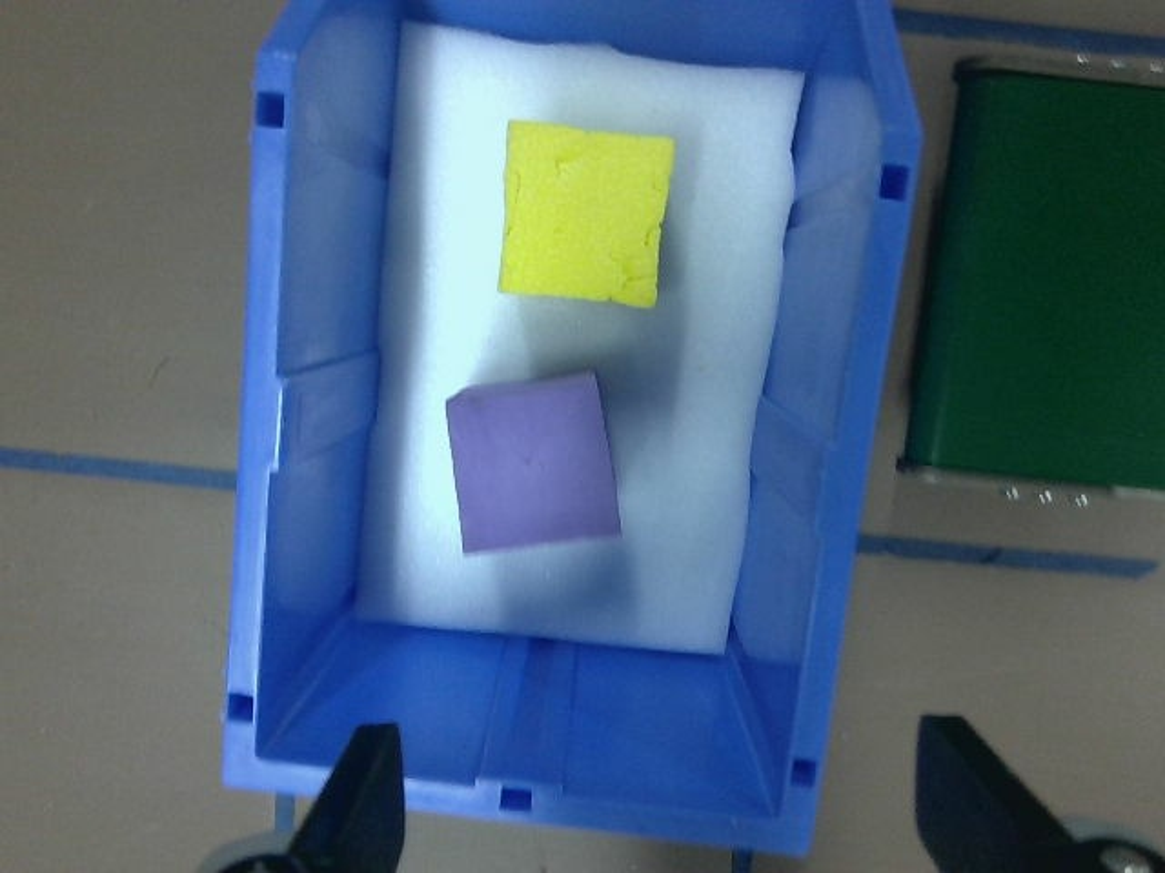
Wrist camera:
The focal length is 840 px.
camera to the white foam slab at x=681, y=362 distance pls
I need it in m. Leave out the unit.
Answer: 0.367
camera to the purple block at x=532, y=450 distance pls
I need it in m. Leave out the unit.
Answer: 0.315
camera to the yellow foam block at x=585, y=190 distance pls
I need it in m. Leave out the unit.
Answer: 0.298
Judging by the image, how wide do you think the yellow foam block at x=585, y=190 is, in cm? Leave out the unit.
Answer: 5.5
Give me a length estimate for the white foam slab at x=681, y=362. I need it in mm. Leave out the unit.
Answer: 257
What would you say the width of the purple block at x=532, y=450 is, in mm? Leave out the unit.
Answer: 59
